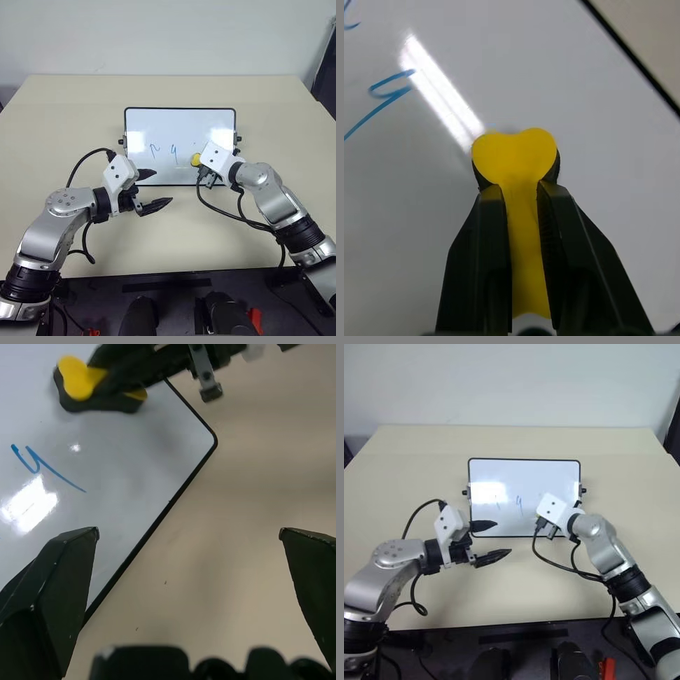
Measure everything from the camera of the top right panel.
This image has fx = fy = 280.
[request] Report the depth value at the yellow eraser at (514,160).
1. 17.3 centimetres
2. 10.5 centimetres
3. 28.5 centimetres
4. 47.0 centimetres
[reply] 2
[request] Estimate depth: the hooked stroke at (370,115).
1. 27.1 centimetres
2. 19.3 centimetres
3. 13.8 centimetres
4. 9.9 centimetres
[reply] 3
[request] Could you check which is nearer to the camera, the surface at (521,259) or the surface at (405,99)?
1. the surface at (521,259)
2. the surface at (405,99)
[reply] 1
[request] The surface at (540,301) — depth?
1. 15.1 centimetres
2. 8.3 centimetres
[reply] 2
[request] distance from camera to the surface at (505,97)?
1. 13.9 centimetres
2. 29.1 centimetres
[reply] 1
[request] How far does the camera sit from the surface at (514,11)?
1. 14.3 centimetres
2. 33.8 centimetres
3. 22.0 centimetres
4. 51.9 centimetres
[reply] 1
